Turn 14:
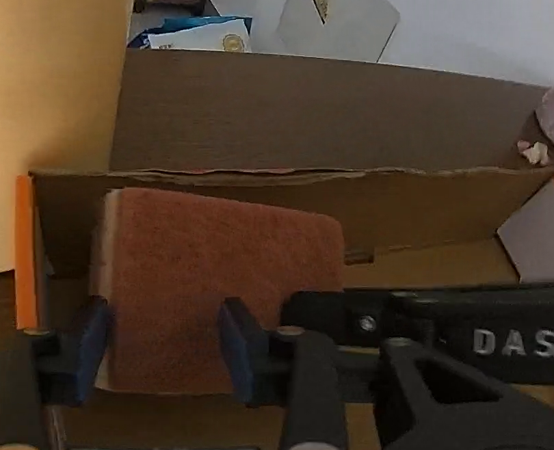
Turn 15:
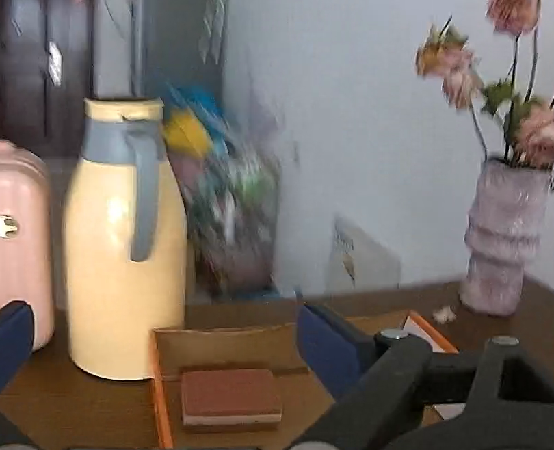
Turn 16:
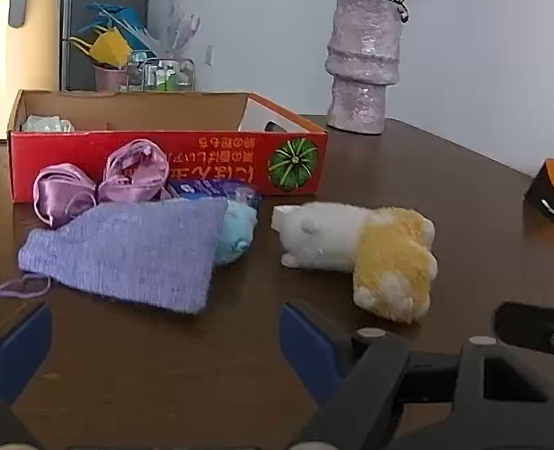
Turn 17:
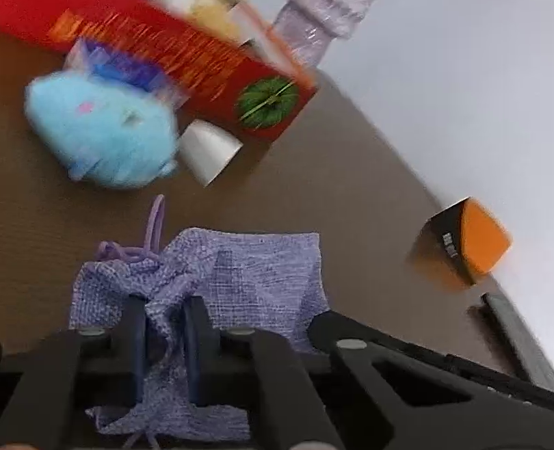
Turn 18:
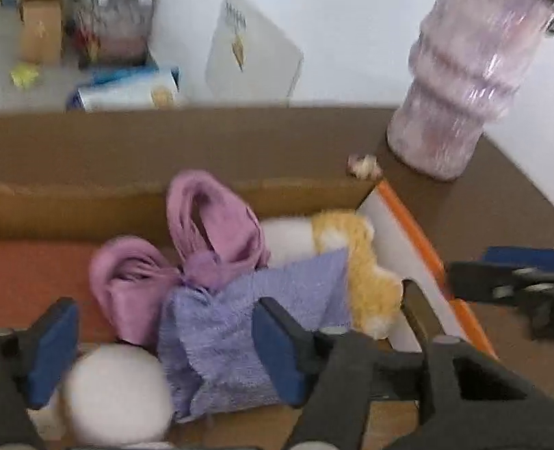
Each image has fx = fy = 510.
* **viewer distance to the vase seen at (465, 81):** 49.9cm
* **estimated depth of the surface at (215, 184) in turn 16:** 47.7cm
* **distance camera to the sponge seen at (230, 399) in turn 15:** 50.1cm
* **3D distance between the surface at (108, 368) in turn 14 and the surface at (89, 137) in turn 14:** 9.1cm
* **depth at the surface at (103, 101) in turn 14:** 18.3cm
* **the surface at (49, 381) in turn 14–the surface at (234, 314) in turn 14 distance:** 5.2cm
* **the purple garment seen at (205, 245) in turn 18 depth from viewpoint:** 29.1cm
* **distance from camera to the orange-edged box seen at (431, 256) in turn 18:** 35.9cm
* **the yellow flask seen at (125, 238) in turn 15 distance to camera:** 49.2cm
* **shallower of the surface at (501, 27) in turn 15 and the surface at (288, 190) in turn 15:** the surface at (501, 27) in turn 15
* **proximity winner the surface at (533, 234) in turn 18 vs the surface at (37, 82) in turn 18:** the surface at (533, 234) in turn 18
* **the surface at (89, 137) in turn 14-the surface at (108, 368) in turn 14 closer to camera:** the surface at (108, 368) in turn 14
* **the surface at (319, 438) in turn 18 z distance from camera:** 6.7cm
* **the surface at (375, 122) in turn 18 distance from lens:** 63.5cm
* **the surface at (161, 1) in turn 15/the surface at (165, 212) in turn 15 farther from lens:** the surface at (161, 1) in turn 15
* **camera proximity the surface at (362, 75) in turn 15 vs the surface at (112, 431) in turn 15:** the surface at (112, 431) in turn 15
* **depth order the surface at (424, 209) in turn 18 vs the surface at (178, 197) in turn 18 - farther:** the surface at (424, 209) in turn 18
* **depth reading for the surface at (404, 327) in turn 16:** 34.9cm
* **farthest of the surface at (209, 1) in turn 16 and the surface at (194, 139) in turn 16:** the surface at (209, 1) in turn 16
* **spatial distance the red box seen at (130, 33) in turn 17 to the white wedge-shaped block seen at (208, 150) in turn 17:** 11.0cm
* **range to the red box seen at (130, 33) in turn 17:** 35.4cm
